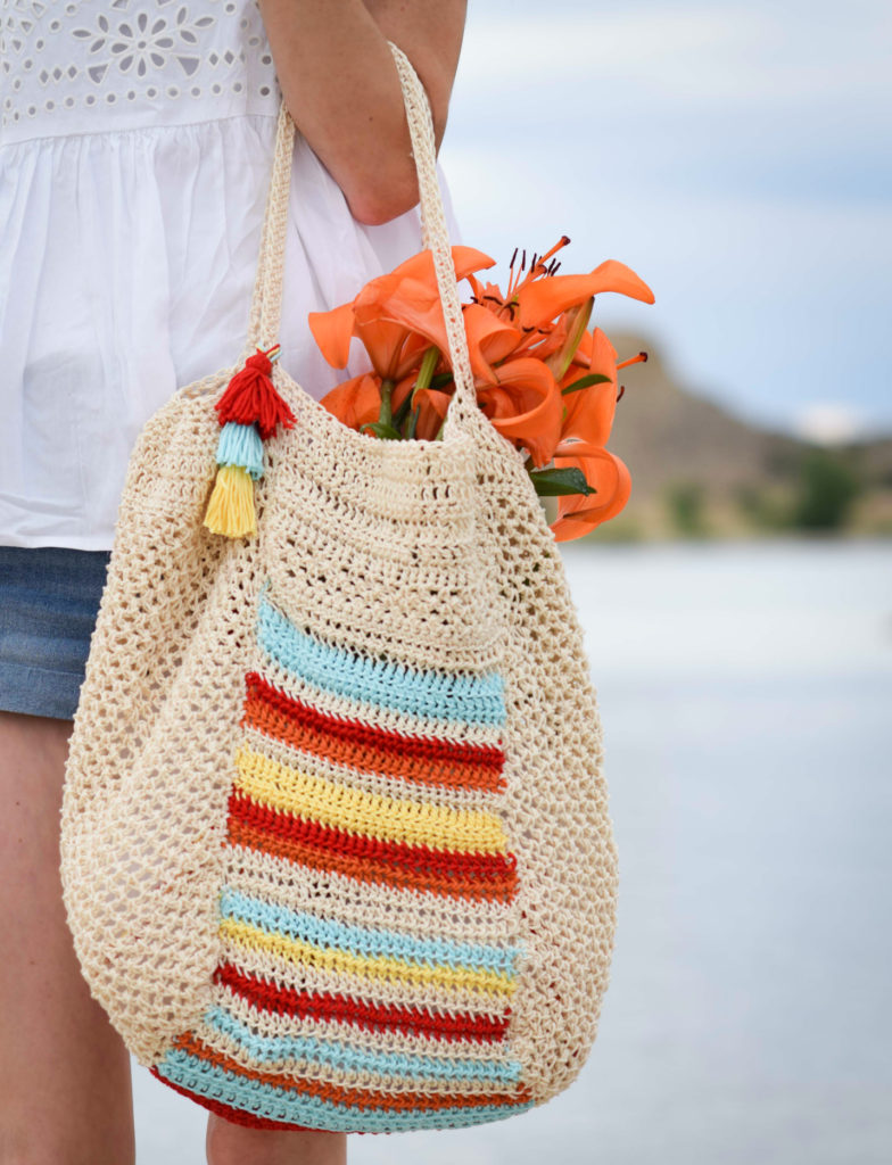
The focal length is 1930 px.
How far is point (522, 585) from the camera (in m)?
1.282
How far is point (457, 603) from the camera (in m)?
1.234
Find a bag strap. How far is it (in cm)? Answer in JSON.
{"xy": [431, 240], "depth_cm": 130.0}
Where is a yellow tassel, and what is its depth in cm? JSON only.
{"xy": [232, 503], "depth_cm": 122.2}
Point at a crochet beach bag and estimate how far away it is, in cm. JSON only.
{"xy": [338, 763], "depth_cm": 122.5}
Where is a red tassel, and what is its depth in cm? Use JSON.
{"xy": [255, 397], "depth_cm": 122.9}
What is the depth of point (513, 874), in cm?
126.0
